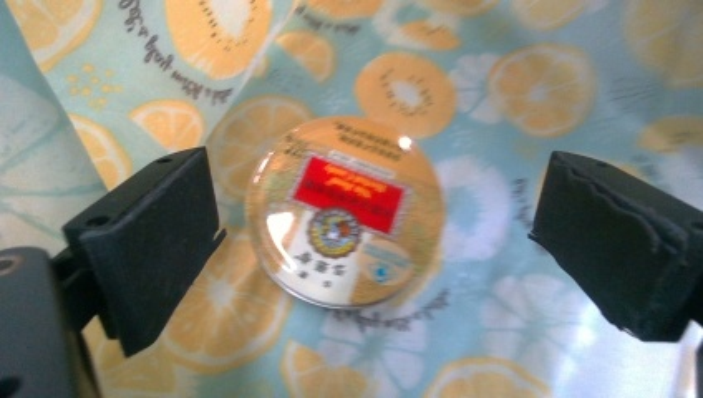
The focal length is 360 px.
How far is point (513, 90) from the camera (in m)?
0.175
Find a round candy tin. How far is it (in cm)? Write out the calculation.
Pixel: (345, 206)
Endpoints: (247, 211), (443, 211)
Size in pixels = 443 − 247 = 196 px
True size ≈ 6.9 cm
Distance = focal length × true size ÷ size in pixels = 360 × 6.9 ÷ 196 = 12.7 cm
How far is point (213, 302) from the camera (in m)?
0.133
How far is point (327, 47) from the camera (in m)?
0.176
